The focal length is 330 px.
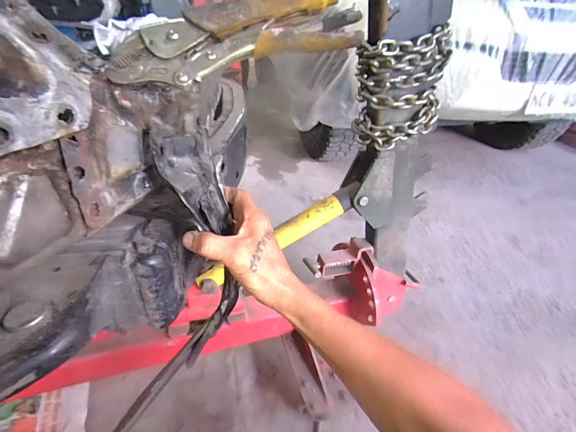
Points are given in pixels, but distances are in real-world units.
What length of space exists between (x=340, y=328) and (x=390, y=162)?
537mm

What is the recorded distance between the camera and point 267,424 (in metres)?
0.82

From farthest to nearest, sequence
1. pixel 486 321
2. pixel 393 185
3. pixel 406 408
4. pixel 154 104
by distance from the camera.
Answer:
pixel 486 321
pixel 393 185
pixel 154 104
pixel 406 408

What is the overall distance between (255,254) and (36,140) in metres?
0.20

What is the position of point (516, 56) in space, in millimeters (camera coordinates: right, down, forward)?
(937, -654, 1337)

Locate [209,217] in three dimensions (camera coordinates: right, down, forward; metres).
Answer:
(-0.083, 0.002, 0.346)

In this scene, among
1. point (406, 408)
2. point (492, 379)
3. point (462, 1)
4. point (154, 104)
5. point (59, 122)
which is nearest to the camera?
point (59, 122)

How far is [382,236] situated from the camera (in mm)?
891

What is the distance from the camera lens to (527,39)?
1318 mm

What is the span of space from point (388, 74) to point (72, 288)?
644 millimetres

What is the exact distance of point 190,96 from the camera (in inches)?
16.27

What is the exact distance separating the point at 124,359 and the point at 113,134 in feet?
2.37

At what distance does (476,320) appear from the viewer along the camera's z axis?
45.08 inches

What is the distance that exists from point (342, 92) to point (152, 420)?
1.51m

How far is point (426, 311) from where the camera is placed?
114.6 centimetres

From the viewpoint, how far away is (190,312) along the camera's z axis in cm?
80.2

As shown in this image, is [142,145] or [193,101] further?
[193,101]

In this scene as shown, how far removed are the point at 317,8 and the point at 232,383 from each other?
2.971 ft

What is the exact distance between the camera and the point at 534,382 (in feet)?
3.22

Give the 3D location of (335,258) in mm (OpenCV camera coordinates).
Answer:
(130, 117, 890)

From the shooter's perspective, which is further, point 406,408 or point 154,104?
point 154,104

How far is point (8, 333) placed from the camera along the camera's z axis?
0.776 ft

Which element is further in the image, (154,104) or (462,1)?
(462,1)
